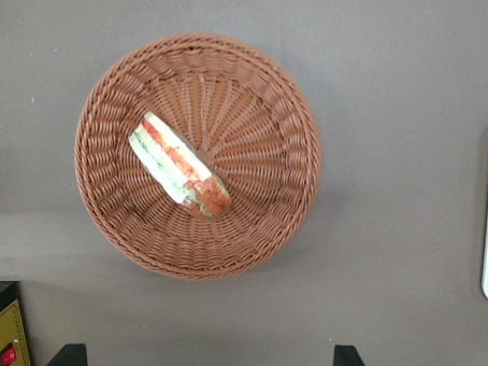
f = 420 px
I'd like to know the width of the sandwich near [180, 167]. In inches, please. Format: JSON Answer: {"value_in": 2.0}
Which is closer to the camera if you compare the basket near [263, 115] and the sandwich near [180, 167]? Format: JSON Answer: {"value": "sandwich"}
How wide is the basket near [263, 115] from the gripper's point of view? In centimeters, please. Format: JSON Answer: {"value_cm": 28.9}
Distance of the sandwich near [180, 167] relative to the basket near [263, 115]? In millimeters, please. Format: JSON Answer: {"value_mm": 143}
